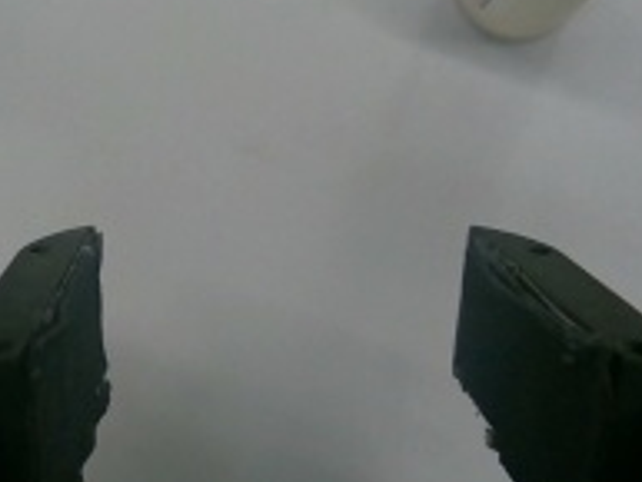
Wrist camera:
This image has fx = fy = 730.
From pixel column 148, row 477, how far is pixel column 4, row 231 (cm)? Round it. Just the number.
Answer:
7
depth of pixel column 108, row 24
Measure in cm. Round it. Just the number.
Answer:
17
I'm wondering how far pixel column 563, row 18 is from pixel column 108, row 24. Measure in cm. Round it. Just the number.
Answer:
11
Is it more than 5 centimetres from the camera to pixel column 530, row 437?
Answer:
yes
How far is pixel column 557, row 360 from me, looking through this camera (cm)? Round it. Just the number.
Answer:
8
